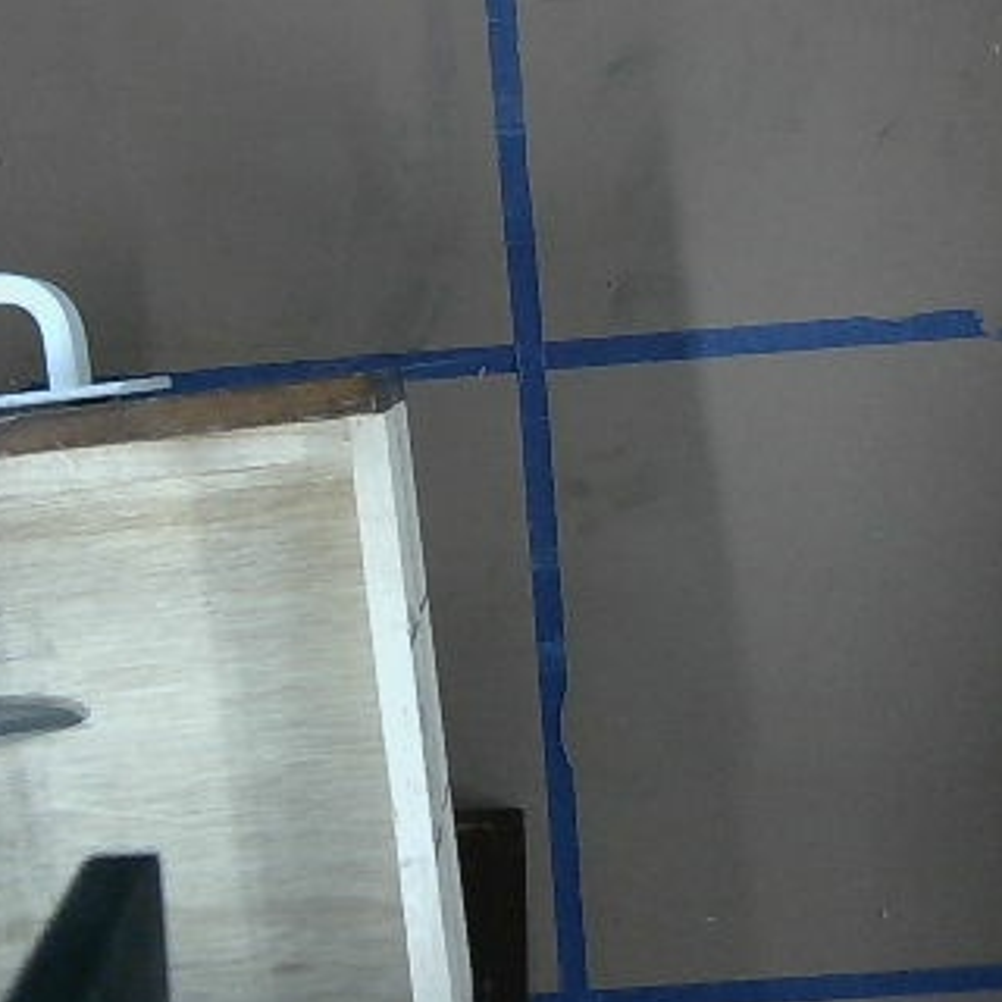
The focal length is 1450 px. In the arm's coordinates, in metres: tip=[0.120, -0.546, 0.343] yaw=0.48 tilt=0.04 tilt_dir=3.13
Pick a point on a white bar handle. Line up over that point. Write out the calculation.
White bar handle: at (67, 371)
Spot straight below the gripper: (563, 434)
Offset right in the image ≈ -0.126 m
Offset up in the image ≈ 0.037 m
Image right, in the arm's axes = (cos(yaw), sin(yaw)) = (cos(0.48), sin(0.48)) = (0.887, 0.462)
Image up, in the arm's axes = (-sin(yaw), cos(yaw)) = (-0.462, 0.887)
Move = offset right × image right + offset up × image up = -0.126 × (0.887, 0.462) + 0.037 × (-0.462, 0.887) = (-0.129, -0.025) m
New position = tip + move = (0.120, -0.546) + (-0.129, -0.025) = (-0.009, -0.571) m
Length of the move = √((-0.129)² + (-0.025)²) = 0.131 m
Lined up to begin with (within 0.02 m)? 0.131 ≥ 0.02, so no
